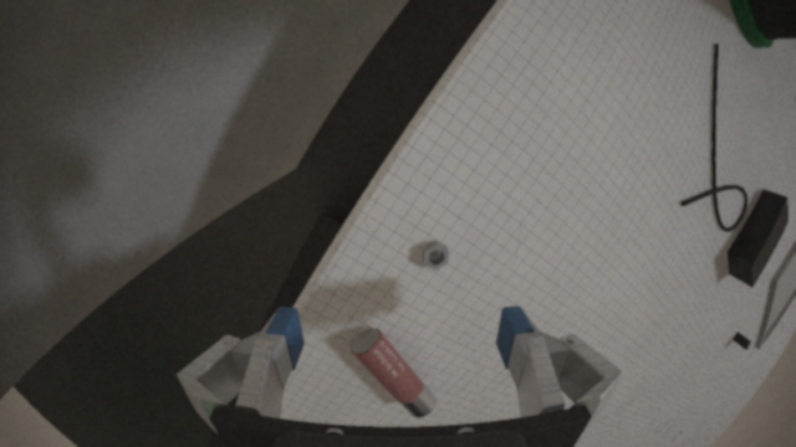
Question: Looking at the gripper, is the nut off to its left or its right?
Answer: right

Question: how far to point (674, 88) from the fingertips
Answer in centimeters. No need to be exact. Leave out the unit.
Answer: 24

Question: Relative to the hand, does the block fall on the left or right?
Answer: right

Question: How far is the block in front of your fingers, counting only the direction they point? Answer in centimeters. No need to be exact. Leave out the unit.
Answer: 5

Question: Measure how far the battery is from the gripper's fingertips. Answer in centimeters. No need to be exact. Leave out the unit.
Answer: 5

